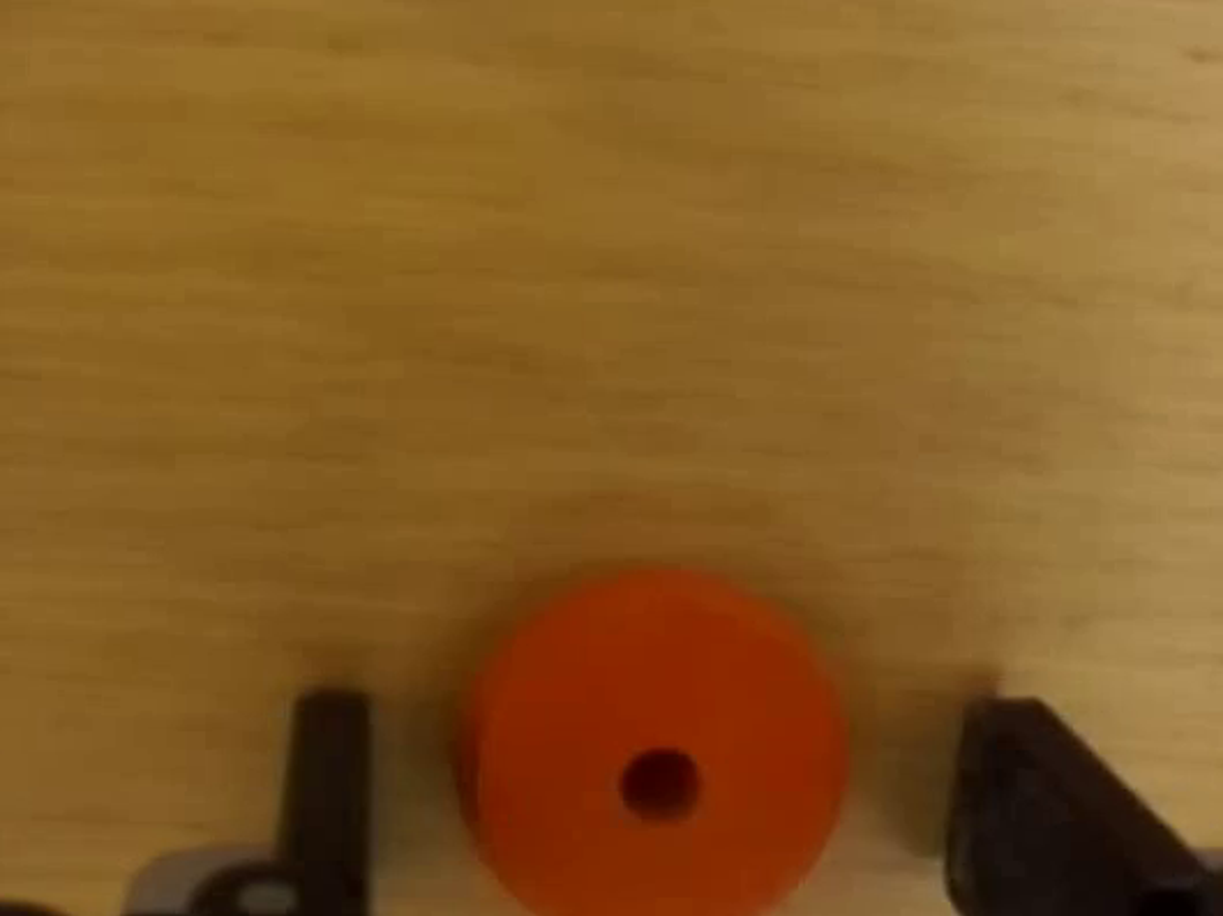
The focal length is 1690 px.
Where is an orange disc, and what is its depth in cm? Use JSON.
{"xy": [651, 716], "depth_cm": 15.4}
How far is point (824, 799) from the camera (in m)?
0.157
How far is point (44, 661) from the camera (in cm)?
15.9
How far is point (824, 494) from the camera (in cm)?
15.7
